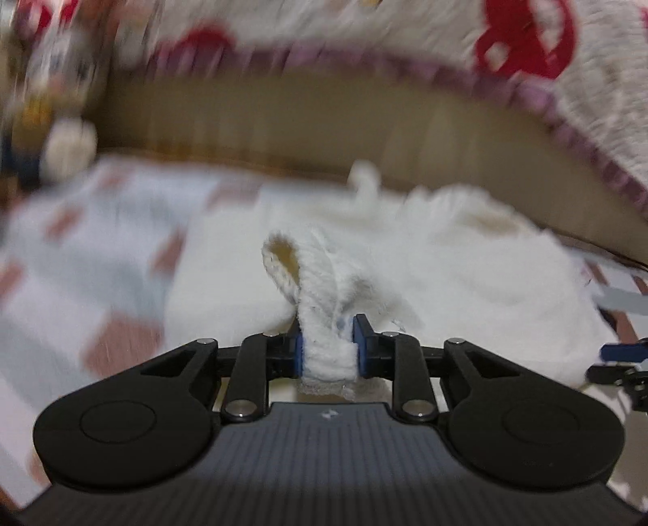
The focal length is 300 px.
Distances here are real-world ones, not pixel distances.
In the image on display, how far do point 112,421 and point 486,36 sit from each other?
54.1cm

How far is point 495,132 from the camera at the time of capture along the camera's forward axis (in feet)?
1.35

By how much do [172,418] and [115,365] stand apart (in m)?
0.21

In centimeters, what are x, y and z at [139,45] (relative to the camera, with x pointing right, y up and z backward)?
(-35.1, 38.2, -37.5)

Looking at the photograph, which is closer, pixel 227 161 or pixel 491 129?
pixel 491 129

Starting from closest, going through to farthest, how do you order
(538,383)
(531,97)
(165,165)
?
1. (538,383)
2. (531,97)
3. (165,165)

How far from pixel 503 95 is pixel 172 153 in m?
0.61

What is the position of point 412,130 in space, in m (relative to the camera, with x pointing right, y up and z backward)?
(0.133, 0.192, -0.442)

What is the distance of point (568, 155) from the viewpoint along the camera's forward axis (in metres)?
0.39

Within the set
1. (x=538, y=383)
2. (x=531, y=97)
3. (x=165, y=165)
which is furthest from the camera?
(x=165, y=165)

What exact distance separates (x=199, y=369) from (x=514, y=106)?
0.52 metres

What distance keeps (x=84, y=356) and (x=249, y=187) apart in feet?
1.10

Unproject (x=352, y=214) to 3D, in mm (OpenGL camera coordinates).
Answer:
(28, 45, -372)

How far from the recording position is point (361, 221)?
1.207 ft

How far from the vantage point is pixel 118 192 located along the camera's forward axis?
394mm

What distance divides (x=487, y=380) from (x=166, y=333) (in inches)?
9.57

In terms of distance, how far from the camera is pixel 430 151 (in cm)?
45.3

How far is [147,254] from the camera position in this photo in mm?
303

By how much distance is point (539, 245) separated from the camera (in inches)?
13.17

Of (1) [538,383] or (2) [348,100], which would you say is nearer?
(1) [538,383]

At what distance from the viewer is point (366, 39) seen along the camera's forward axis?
0.36m

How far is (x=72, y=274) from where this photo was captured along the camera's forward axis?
0.843 ft

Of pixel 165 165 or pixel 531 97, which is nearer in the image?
pixel 531 97
